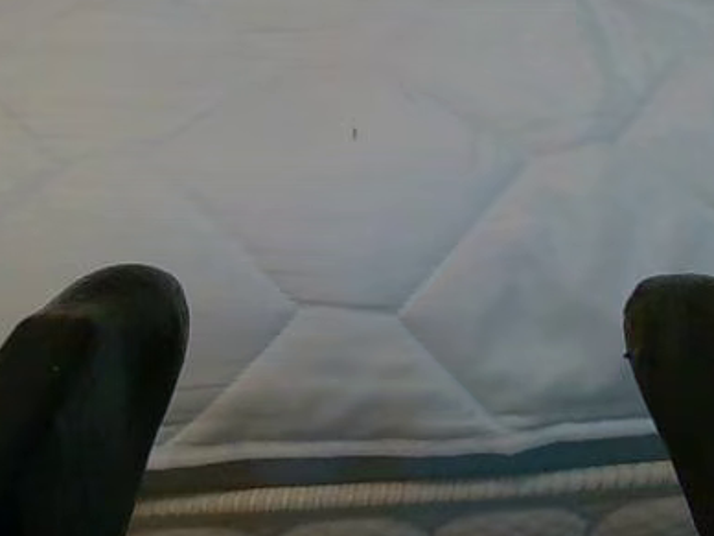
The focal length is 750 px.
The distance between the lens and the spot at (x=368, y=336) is 27.8 centimetres.
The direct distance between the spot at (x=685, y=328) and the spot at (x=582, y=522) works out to 26.4 centimetres.
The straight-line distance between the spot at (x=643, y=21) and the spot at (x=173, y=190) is 22.9 centimetres.
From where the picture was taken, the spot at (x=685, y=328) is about 9.1 centimetres away.
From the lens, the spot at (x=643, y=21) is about 34.7 centimetres away.
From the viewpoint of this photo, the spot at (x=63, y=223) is 29.1 centimetres away.
